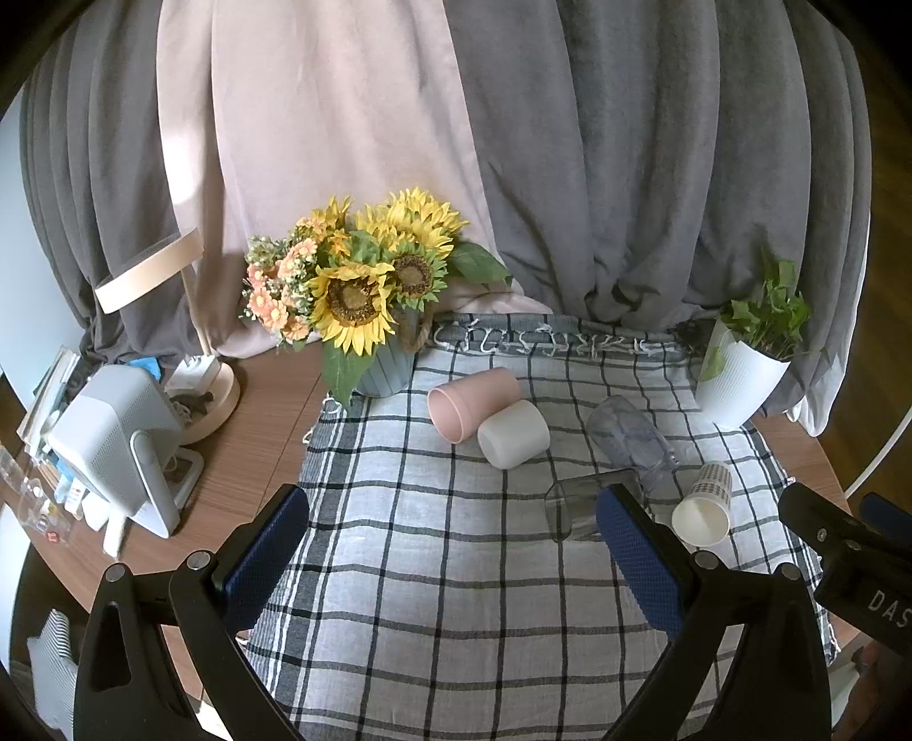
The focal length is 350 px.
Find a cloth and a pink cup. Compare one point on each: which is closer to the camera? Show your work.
Cloth: at (426, 608), depth ≈ 28.7 cm
Pink cup: at (460, 404), depth ≈ 39.9 cm
Compare the depths: 28.7 < 39.9
Answer: cloth
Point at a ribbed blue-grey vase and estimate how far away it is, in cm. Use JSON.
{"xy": [387, 374], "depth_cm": 47.5}
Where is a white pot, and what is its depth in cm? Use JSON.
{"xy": [729, 397], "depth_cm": 39.9}
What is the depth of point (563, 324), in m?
0.56
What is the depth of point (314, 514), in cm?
35.9
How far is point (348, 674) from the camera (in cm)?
23.2
